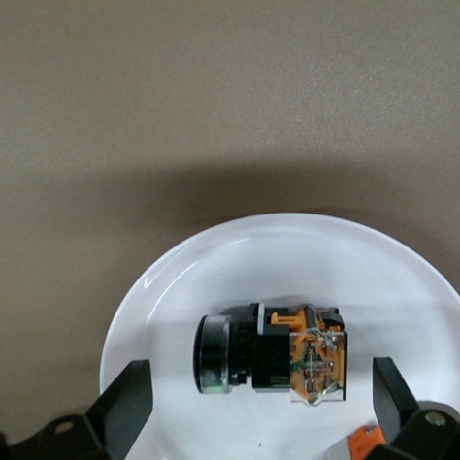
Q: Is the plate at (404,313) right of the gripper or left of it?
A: Right
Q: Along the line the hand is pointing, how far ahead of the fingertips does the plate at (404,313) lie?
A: Approx. 0.8 in
